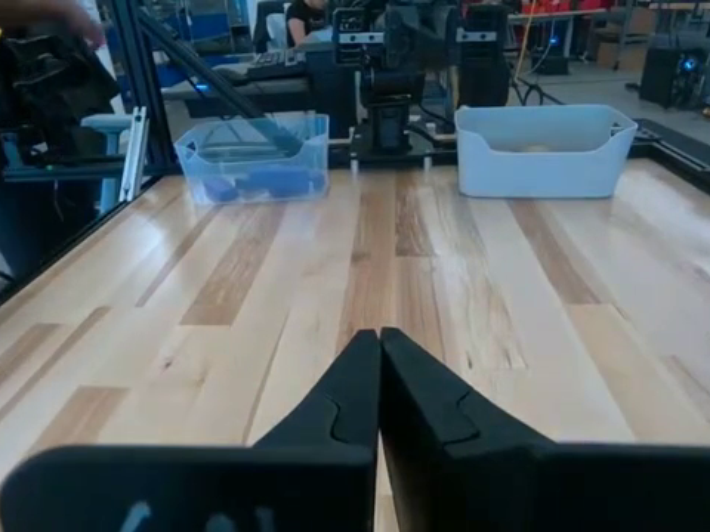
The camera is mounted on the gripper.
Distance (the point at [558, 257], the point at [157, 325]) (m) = 0.365
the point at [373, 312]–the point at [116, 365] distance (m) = 0.201
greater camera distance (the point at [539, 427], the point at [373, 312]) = point at [373, 312]
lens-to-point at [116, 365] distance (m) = 0.345
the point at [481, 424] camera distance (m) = 0.065
